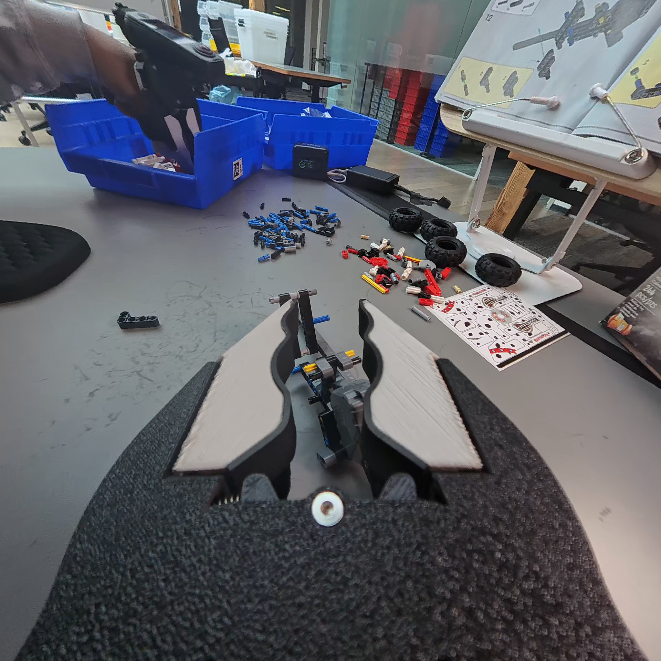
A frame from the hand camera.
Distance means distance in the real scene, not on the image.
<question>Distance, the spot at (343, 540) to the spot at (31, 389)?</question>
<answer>26.0 centimeters</answer>
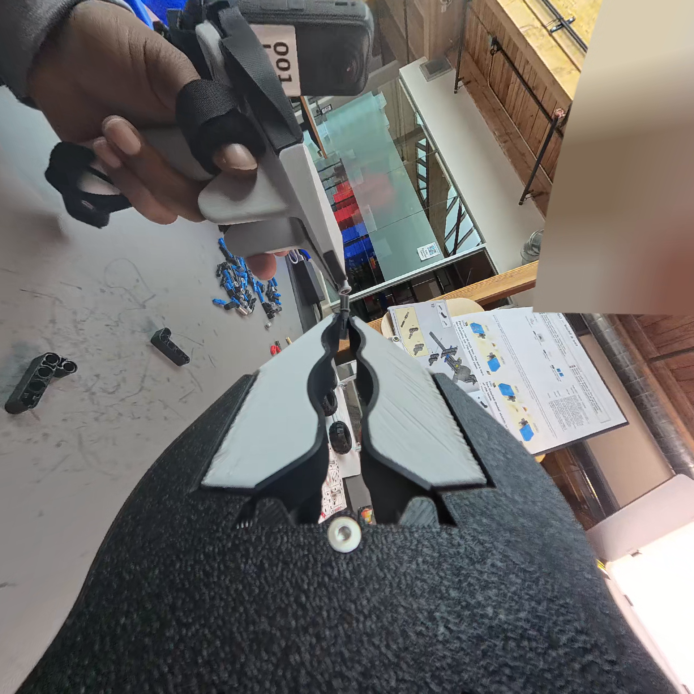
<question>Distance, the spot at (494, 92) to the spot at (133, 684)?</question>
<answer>632.0 centimeters</answer>
